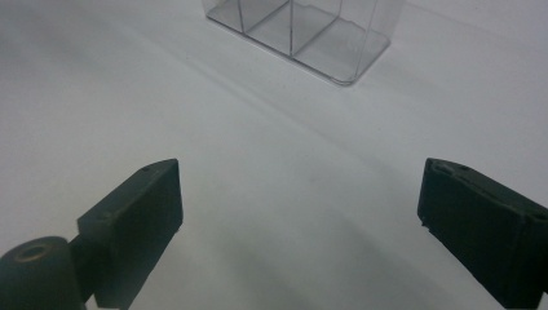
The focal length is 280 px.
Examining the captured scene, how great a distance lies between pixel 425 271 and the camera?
111 mm

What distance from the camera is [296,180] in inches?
5.33

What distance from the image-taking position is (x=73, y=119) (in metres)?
0.163

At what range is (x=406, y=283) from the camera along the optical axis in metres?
0.109

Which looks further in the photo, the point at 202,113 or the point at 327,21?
the point at 327,21

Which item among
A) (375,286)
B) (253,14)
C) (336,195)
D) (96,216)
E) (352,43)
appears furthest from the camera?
(253,14)

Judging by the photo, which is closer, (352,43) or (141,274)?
(141,274)

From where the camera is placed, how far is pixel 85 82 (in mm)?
180

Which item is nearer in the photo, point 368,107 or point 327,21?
point 368,107

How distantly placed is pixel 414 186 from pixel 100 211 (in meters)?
0.125

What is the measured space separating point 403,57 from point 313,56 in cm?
5.8

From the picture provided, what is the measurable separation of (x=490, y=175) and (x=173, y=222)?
0.466ft

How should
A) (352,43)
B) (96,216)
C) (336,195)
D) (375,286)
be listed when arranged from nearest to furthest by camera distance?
(96,216), (375,286), (336,195), (352,43)

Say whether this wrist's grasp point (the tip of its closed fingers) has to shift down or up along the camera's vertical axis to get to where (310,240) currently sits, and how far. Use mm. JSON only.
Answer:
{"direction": "down", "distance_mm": 30}

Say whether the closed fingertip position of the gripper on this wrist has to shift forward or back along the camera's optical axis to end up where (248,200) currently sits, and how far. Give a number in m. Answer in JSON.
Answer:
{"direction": "forward", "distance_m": 0.018}

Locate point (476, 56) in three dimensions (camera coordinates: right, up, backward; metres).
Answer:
(0.129, 0.063, -0.177)

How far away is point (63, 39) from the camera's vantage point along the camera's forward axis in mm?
207

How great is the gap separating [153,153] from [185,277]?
6.7 centimetres

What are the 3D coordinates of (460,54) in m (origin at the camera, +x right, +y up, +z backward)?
(0.120, 0.064, -0.178)

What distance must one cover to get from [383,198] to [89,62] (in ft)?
0.670

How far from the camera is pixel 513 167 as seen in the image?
0.134m

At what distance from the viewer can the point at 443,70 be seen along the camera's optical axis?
0.562 feet

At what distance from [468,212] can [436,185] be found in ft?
0.035

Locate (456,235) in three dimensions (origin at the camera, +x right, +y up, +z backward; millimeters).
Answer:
(48, -21, -74)

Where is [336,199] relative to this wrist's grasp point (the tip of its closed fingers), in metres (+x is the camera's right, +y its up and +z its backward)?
(0.020, -0.014, -0.017)

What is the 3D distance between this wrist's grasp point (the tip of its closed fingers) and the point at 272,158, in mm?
32

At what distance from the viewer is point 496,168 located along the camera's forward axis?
0.134 metres
